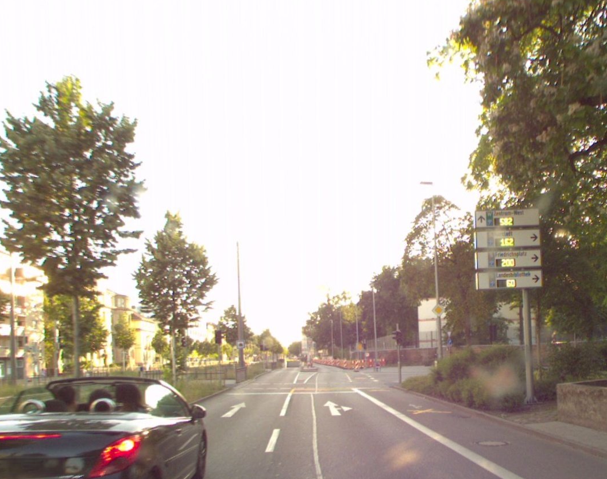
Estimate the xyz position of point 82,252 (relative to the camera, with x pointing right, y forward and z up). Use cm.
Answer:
(-485, 1322, -38)

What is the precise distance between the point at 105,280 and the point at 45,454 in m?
10.5

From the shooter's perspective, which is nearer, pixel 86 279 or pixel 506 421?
pixel 506 421

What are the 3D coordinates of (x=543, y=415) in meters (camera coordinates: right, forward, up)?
(5.51, 11.73, -3.89)

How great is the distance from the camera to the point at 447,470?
6.86 metres

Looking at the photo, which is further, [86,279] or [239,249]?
[239,249]

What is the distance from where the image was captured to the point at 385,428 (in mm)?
11549

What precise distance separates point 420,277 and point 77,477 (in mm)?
22593

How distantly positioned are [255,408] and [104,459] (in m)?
13.3

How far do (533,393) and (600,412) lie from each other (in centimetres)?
661

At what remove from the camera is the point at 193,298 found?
23.7 meters

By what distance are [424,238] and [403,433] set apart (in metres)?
17.3

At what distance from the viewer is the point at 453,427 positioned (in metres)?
11.3

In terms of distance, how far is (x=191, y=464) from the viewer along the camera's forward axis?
19.9 feet

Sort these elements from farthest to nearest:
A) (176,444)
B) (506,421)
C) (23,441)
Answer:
(506,421) → (176,444) → (23,441)

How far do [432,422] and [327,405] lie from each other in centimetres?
591

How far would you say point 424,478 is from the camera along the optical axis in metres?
6.33

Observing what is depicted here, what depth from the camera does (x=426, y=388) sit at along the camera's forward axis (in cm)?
2140

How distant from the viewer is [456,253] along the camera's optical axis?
2815 cm

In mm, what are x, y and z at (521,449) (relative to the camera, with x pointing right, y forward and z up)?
(3570, 8314, -3322)

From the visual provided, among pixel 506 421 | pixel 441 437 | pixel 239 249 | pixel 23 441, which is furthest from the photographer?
pixel 239 249

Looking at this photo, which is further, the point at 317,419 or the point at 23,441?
the point at 317,419

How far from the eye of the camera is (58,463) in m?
3.84
